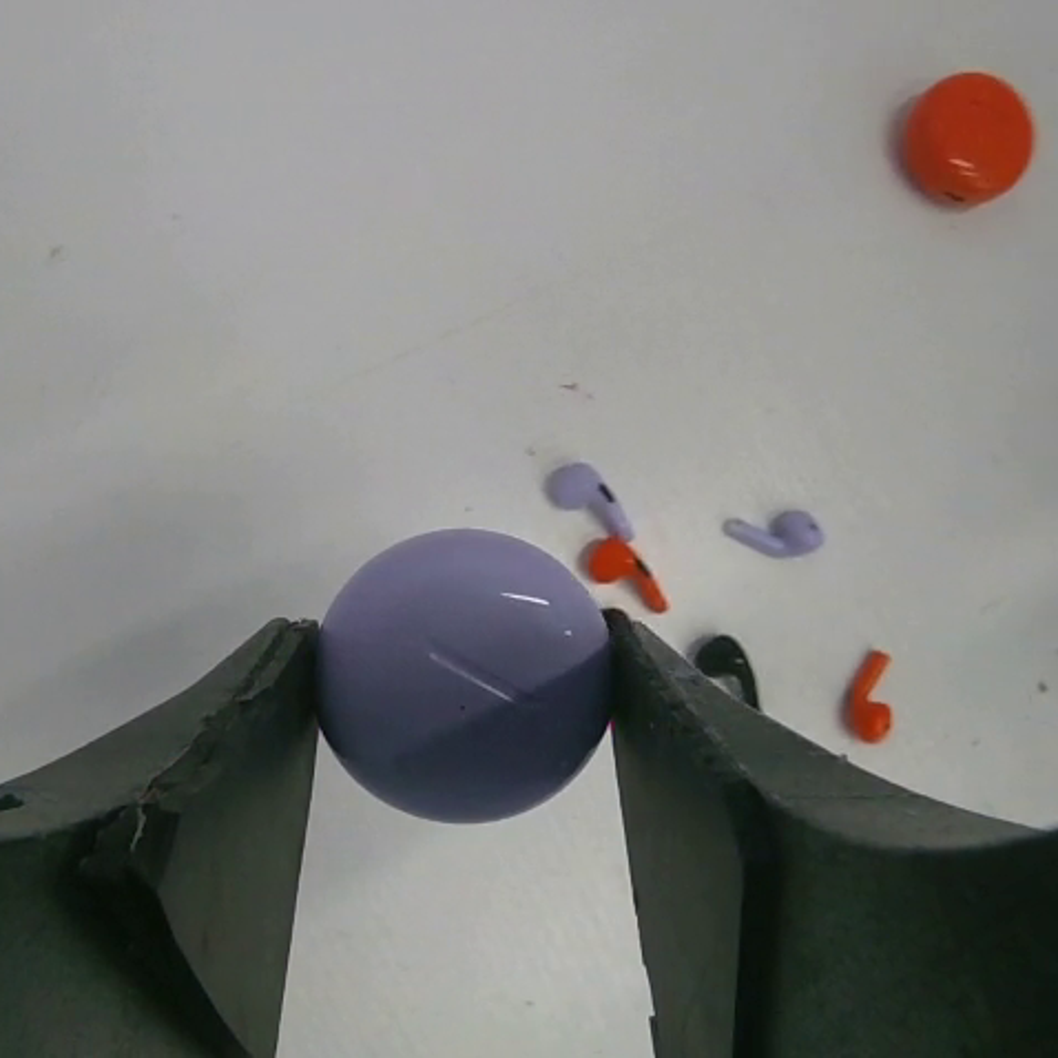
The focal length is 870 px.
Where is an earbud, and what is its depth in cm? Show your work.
Location: (576, 488)
Opposite edges: (550, 473), (623, 511)
Size in the image = sqrt((623 - 550)**2 + (511 - 473)**2) = 82 px
Physical size ~ 2.7 cm
Distance = focal length * physical size / size in the image = 870 * 2.7 / 82 = 28.6 cm
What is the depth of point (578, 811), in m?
0.284
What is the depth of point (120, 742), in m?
0.091
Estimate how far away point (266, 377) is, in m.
0.284
